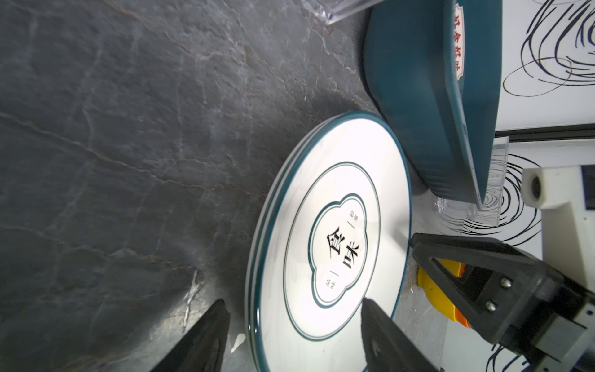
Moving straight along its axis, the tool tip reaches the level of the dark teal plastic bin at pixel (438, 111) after 11.4 cm.
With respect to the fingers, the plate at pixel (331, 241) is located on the right.
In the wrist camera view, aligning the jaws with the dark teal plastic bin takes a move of 11.9 cm right and 6.5 cm up.
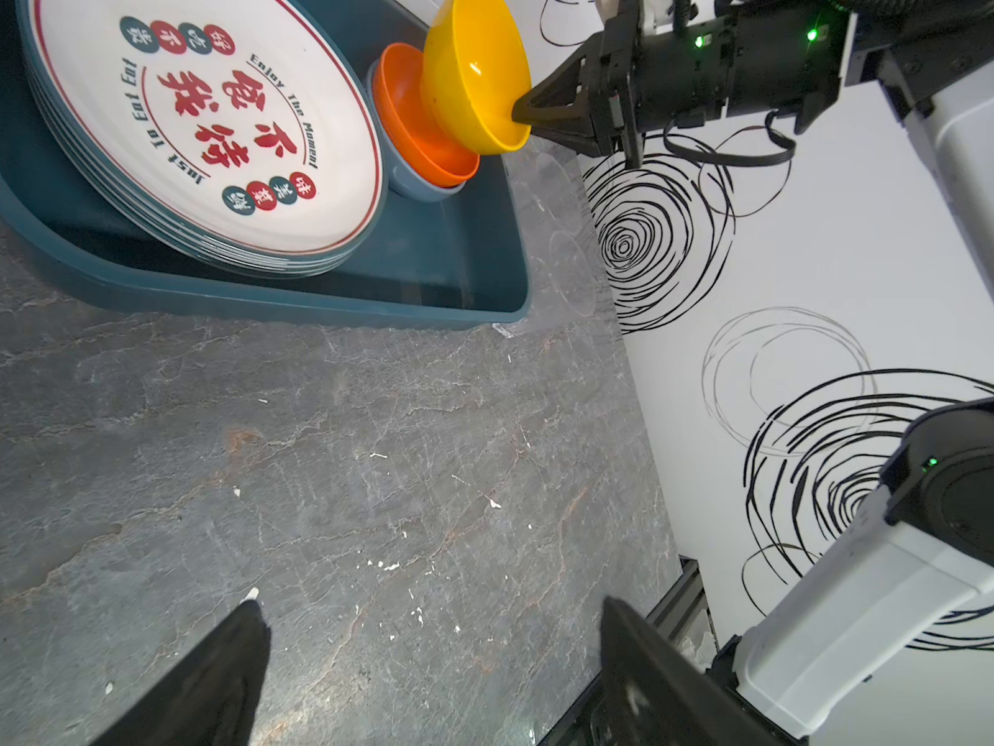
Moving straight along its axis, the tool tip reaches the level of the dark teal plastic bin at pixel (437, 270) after 33.9 cm.
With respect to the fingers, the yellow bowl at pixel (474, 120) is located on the right.
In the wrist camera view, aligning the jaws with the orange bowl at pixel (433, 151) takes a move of 0.3 cm right and 9.1 cm up.
